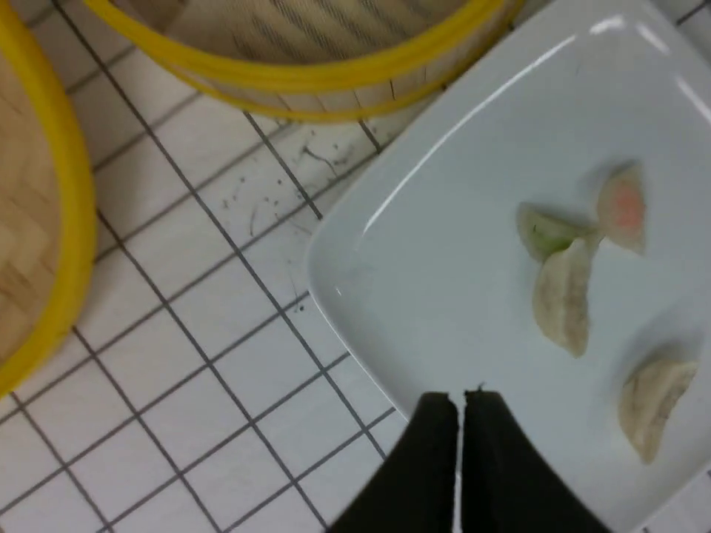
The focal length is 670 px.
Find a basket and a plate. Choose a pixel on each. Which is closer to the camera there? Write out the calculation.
Basket: pixel (31, 176), depth ≈ 31.6 cm
Plate: pixel (594, 95), depth ≈ 35.8 cm
Depths: 31.6 < 35.8
Closer to the camera: basket
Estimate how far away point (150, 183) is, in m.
0.359
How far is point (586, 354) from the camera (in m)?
0.364
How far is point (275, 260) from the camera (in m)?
0.363
